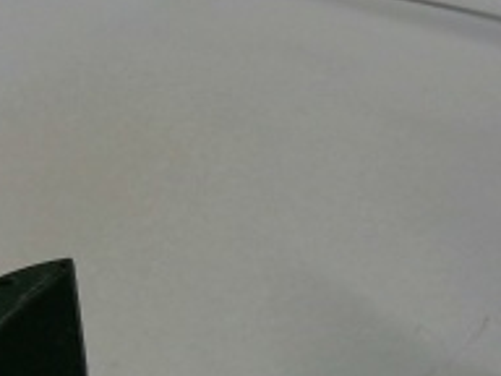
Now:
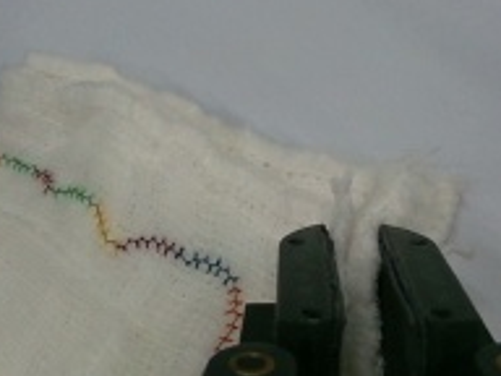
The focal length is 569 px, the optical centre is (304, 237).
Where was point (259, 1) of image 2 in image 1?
out of view
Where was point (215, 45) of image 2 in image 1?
out of view
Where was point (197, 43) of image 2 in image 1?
out of view
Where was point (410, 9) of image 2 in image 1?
out of view
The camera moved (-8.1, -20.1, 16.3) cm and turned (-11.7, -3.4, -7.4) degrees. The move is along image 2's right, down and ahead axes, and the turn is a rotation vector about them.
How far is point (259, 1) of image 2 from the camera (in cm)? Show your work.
Match in image 1: out of view, so can't triangulate
Depth ≈ 17.9 cm
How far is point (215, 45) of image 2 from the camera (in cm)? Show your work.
Match in image 1: out of view, so can't triangulate
Depth ≈ 17.3 cm
